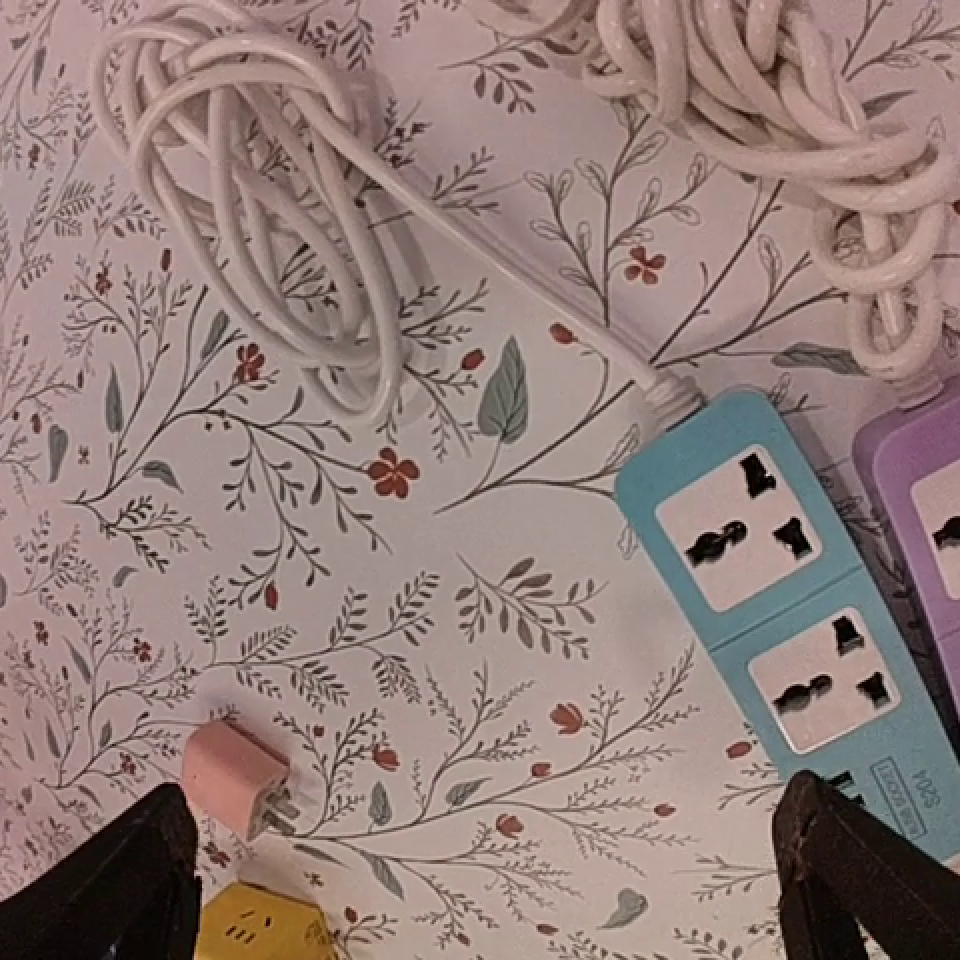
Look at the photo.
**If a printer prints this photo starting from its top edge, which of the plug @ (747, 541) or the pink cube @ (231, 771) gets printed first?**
the plug

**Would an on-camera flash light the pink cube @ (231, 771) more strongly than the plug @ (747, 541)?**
no

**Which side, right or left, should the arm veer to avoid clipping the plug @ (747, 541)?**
left

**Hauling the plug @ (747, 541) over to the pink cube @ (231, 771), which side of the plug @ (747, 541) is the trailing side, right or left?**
right

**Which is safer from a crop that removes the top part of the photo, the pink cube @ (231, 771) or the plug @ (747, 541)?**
the pink cube

